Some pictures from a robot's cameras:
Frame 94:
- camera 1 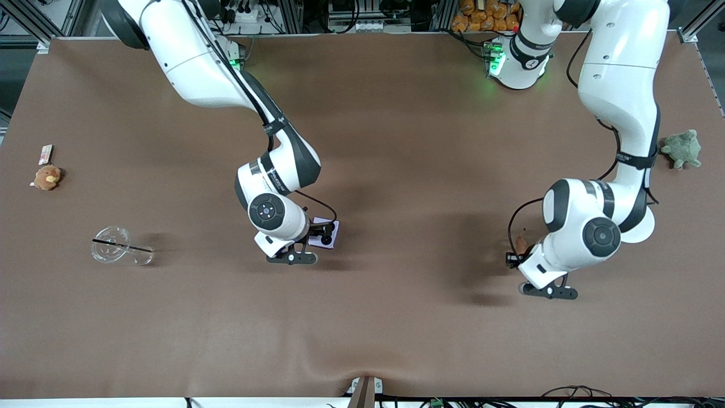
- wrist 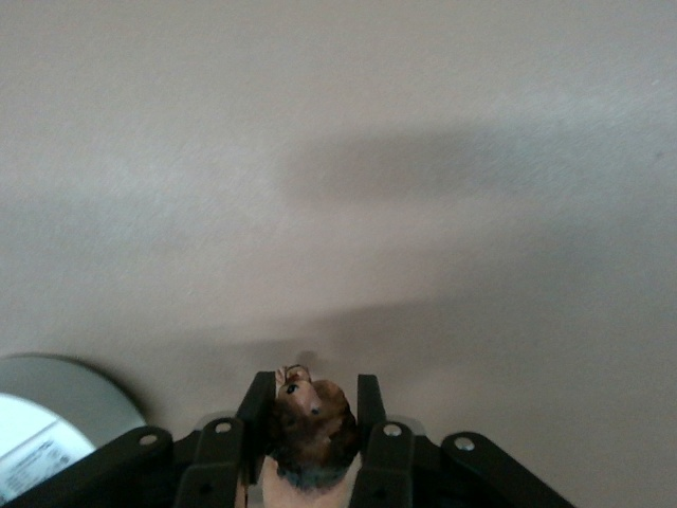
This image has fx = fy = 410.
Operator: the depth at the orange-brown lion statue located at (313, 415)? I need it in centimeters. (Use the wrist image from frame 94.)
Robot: 13.3 centimeters.
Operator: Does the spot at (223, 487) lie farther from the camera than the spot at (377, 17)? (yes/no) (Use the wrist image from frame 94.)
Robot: No.
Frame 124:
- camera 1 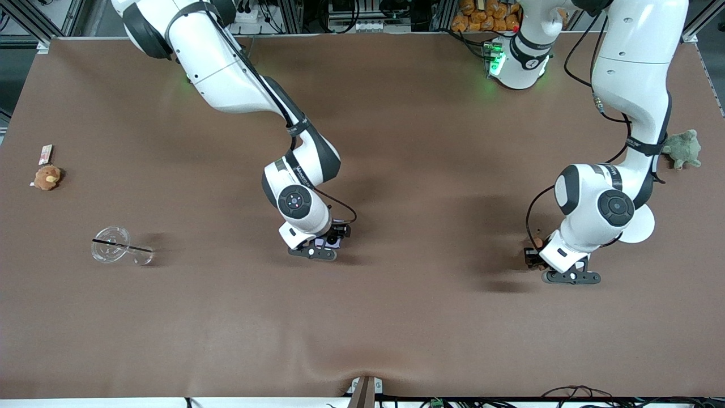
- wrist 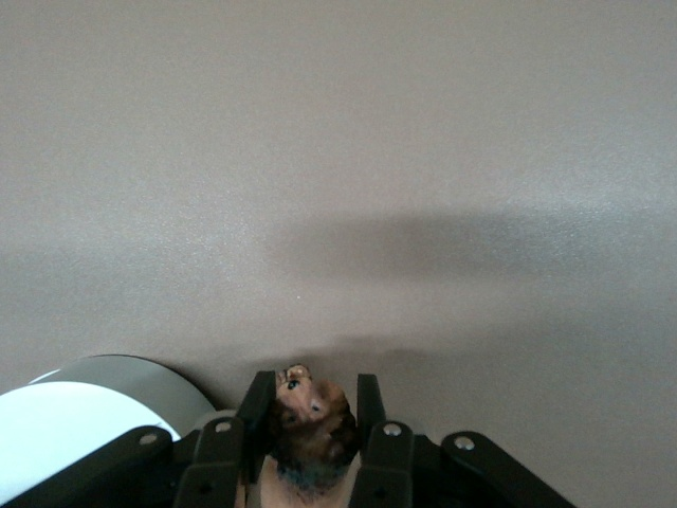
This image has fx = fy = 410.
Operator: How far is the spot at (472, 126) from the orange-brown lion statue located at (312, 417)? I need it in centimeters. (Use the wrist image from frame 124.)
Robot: 14.5 centimeters.
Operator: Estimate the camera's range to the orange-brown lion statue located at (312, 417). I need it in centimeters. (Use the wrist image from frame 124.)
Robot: 13.4 centimeters.
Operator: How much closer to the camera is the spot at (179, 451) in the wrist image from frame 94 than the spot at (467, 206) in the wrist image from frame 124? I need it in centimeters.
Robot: 7.9 centimeters.
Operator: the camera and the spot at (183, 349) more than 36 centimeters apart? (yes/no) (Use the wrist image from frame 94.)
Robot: No.
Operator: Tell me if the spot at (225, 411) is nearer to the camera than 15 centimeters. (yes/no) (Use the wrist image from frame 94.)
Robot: No.
